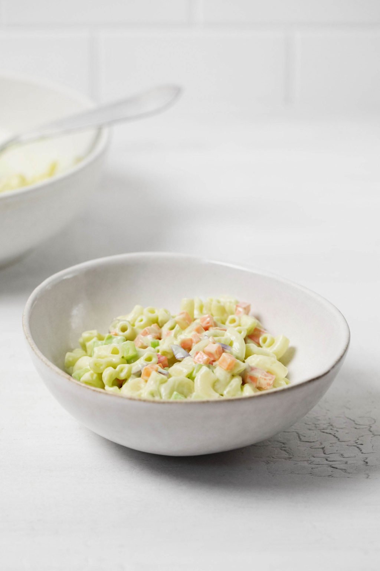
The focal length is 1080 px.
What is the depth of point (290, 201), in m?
0.863
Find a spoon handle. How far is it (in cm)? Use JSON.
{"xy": [106, 114], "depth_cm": 77.5}
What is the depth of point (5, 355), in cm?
61.8
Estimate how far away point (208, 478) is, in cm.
51.1
